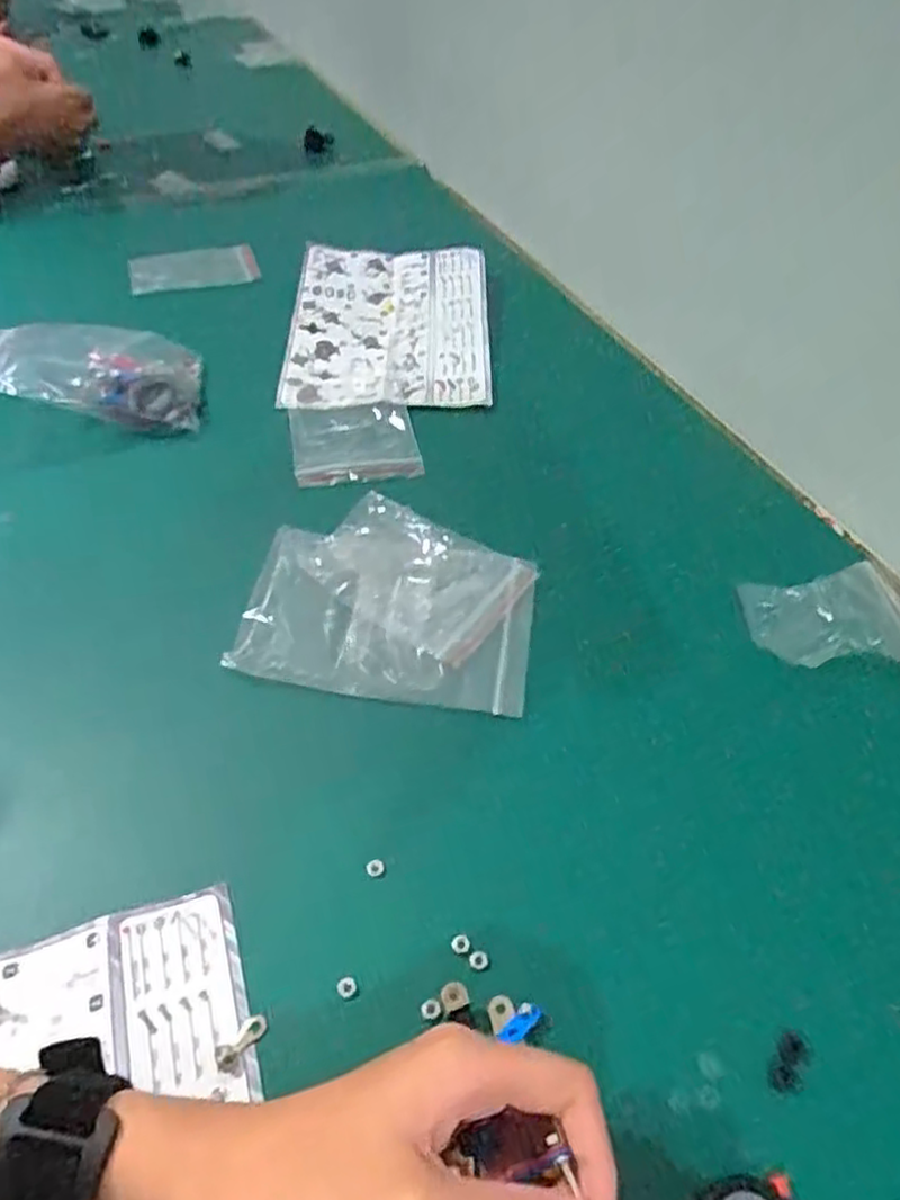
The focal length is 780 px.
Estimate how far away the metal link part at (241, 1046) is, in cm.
31.0
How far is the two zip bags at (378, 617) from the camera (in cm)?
45.9
